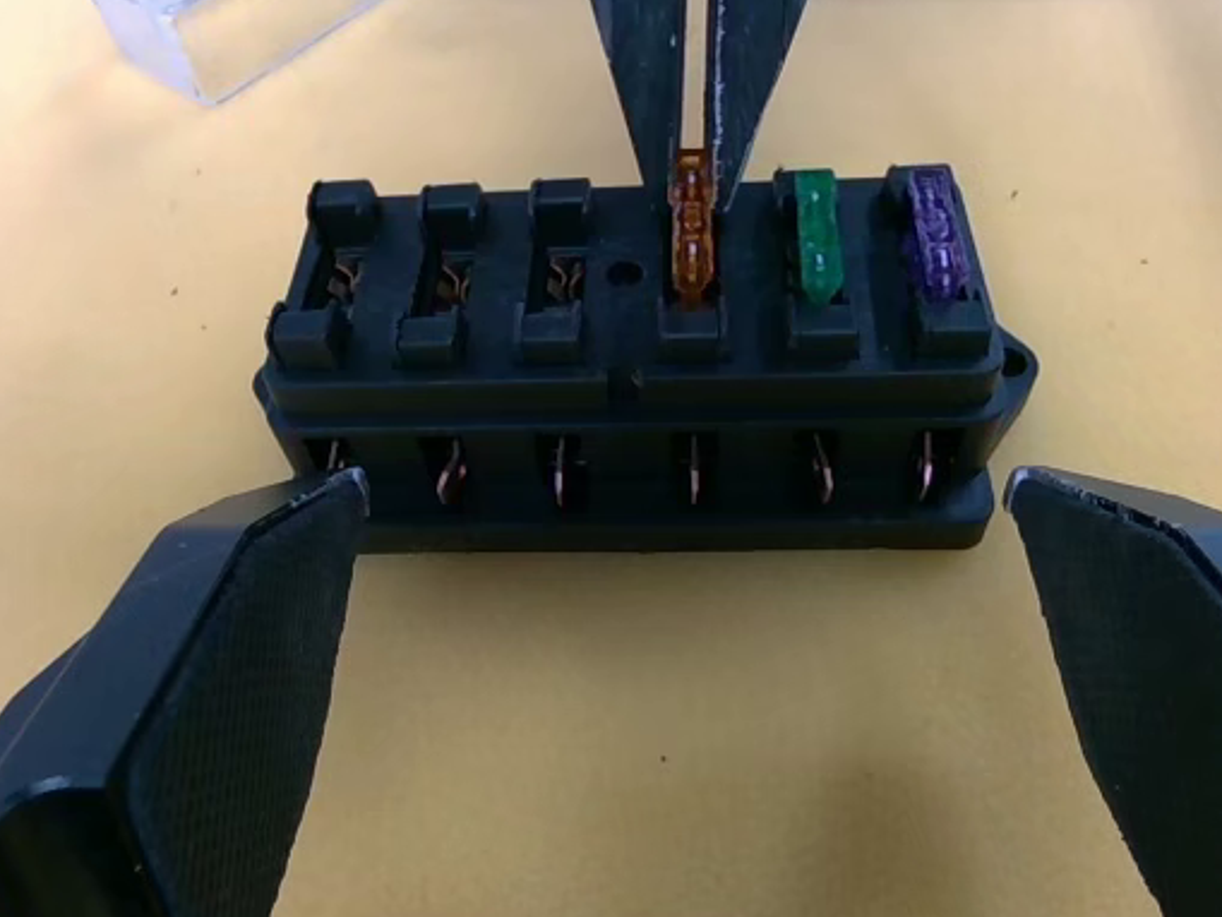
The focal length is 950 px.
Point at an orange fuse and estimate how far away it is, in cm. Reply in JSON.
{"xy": [690, 253], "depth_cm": 11.1}
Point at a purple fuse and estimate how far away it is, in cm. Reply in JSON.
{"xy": [927, 234], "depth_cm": 11.1}
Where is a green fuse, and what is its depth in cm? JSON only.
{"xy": [807, 238], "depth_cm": 11.1}
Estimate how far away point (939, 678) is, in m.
0.114
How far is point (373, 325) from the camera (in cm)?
11.9
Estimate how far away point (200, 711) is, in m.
0.065
